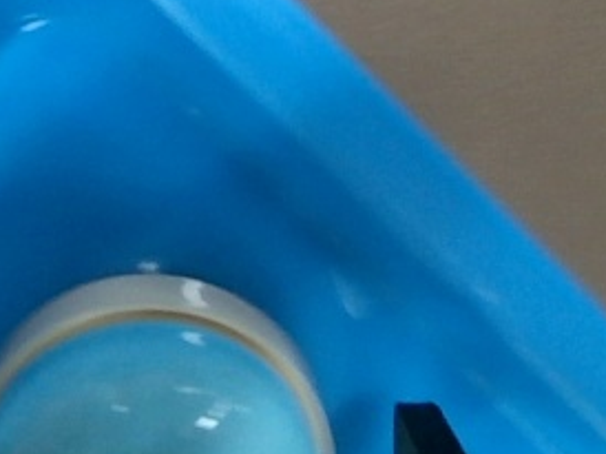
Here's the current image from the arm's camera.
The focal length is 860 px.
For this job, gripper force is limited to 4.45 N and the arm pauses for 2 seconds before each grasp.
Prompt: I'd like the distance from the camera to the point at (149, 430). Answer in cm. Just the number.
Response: 12.5

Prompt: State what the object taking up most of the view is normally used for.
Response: Holding or carrying things

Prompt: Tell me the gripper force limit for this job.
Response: The gripper force limit is 4.45 N.

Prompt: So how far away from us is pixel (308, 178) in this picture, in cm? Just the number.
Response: 13.2

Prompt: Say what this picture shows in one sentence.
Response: It is a slightly blurry close-up of a round, pale-rimmed, light blue-green object in a shiny blue tray-like container on a brownish surface.

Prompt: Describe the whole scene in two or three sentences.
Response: A glossy blue tray-like container with a raised edge fills most of the view, resting on a plain brownish-grey surface. At the lower left is part of a round, shiny object with a pale rim and a light blue-green centre. A small dark piece, probably a gripper tip, pokes in at the bottom edge.

